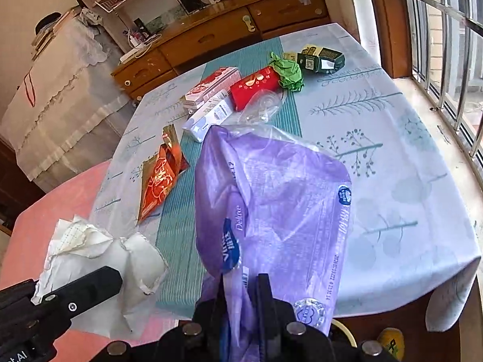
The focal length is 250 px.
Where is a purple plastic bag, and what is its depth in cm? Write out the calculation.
Pixel: (272, 199)
Endpoints: (197, 249), (345, 246)
Size in the image = √((345 - 197)² + (249 - 246)²) = 148 px
True size ≈ 7.4 cm
Depth = focal length · true size / size in the image = 250 · 7.4 / 148 = 12.5 cm
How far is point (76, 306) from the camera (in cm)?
10.6
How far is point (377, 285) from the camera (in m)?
0.221
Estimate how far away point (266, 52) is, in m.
0.537
